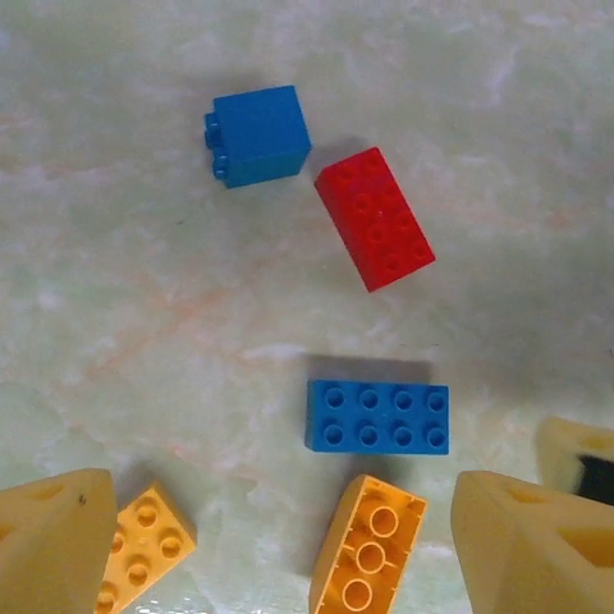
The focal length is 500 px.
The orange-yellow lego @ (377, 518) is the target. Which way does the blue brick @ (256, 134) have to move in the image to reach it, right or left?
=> Right
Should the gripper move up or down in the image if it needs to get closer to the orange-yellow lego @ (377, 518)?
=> Down
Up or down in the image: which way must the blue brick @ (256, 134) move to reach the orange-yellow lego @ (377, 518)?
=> Down
